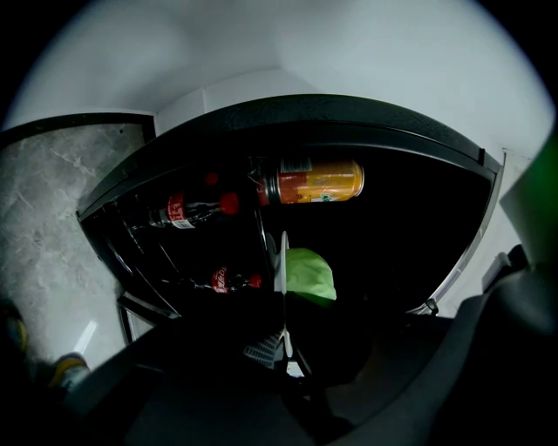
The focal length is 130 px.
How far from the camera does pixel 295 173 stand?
115mm

